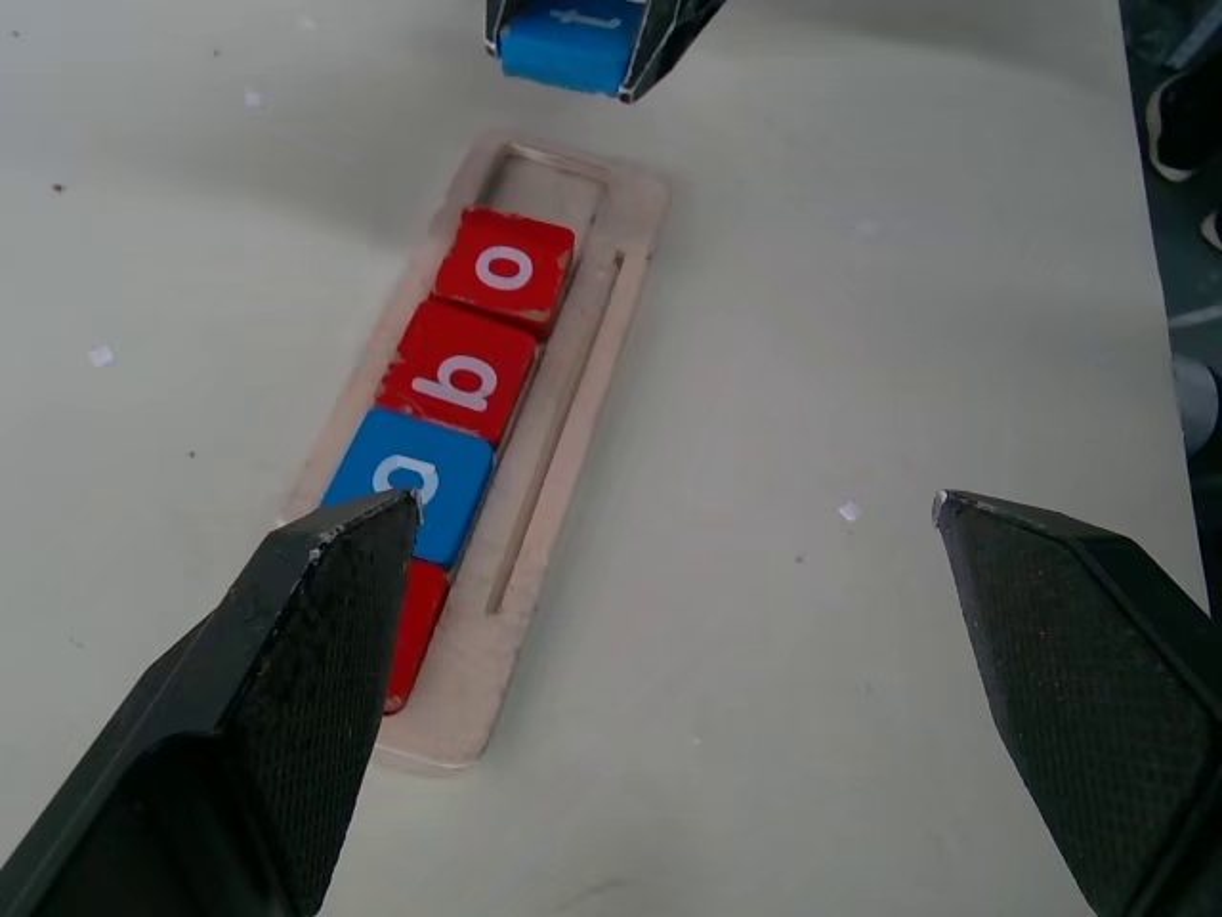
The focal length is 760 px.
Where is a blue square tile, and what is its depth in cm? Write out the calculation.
Position in the image: (571, 44)
Edges: (502, 33), (631, 49)
Apparent size = √((631 − 502)² + (49 − 33)²) = 130 px
Physical size ≈ 3.0 cm
Depth = focal length × physical size ÷ apparent size = 760 × 3.0 ÷ 130 = 17.5 cm
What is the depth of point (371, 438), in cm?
17.2
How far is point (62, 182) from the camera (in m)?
0.205
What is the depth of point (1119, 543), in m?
0.077
